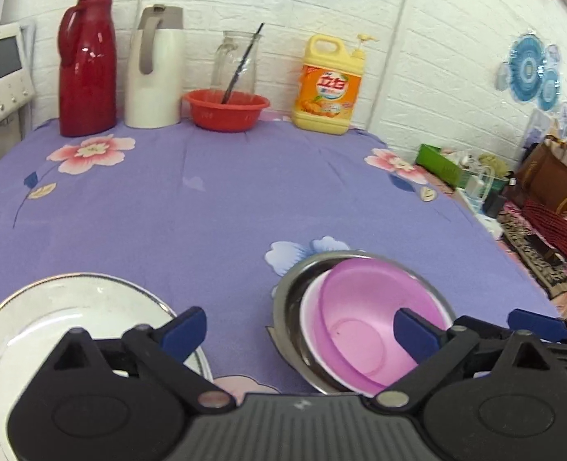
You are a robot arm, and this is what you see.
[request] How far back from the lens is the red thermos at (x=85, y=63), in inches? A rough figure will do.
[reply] 17
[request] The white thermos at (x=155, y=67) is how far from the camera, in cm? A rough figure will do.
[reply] 48
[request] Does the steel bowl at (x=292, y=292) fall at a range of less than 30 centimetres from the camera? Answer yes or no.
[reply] Yes
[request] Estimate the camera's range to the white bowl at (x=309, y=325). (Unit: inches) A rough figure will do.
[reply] 7
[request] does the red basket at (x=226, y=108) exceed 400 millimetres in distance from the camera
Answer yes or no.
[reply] Yes
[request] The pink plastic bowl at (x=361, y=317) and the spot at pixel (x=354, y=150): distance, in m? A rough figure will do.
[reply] 0.48
